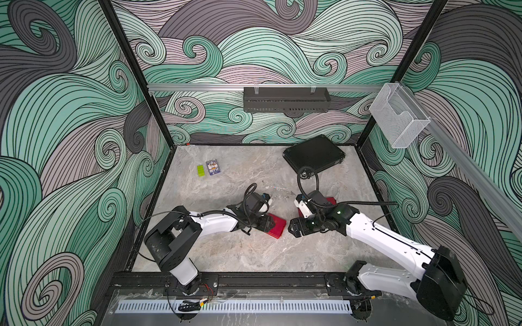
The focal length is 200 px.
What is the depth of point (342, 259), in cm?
80.9
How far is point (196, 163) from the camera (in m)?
1.140
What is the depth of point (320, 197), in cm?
63.6
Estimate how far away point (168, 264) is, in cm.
43.7
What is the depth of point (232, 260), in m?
0.810
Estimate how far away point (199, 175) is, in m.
1.087
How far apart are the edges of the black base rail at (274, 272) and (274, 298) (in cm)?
8.4
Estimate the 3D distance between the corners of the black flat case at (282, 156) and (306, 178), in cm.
18.7
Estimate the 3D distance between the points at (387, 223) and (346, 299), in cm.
40.4
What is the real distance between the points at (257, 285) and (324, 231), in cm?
33.8
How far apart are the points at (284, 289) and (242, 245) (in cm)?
22.9
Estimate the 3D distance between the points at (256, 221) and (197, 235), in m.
0.332
